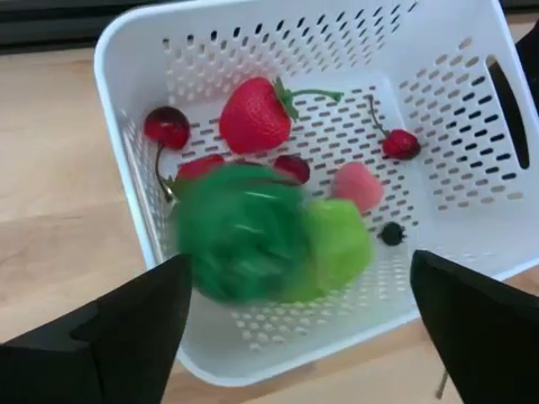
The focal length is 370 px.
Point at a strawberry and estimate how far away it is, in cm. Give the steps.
Location: (254, 112)
Endpoints: (254, 79), (291, 128)
Apparent size = √((291 − 254)² + (128 − 79)²) = 61 px
Actual size ≈ 3.5 cm
Distance from the camera = focal length × actual size / apparent size = 370 × 3.5 / 61 = 21.2 cm
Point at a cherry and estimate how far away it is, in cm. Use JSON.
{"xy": [167, 128], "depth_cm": 20.7}
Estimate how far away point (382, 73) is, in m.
0.253
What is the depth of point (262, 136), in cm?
20.6
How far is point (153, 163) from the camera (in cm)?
21.2
